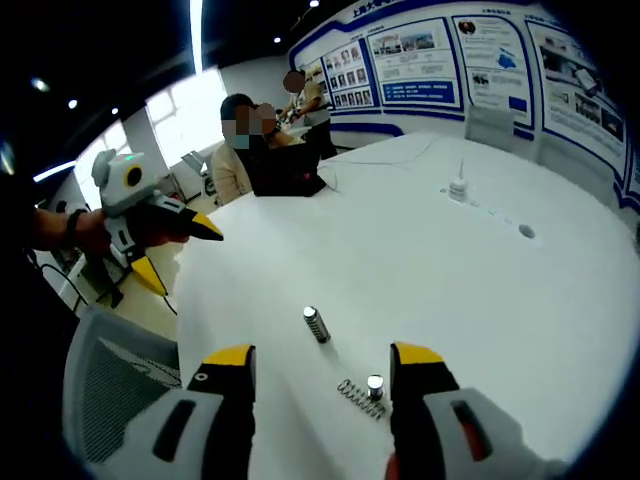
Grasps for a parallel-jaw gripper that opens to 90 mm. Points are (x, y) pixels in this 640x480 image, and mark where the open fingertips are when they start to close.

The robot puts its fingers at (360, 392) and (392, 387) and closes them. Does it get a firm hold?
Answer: Yes

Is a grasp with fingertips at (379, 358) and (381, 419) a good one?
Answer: Yes

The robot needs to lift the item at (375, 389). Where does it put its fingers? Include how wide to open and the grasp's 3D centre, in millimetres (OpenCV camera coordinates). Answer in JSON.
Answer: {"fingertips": [[356, 392], [395, 387]], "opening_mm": 33, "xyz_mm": [44, 120, 144]}

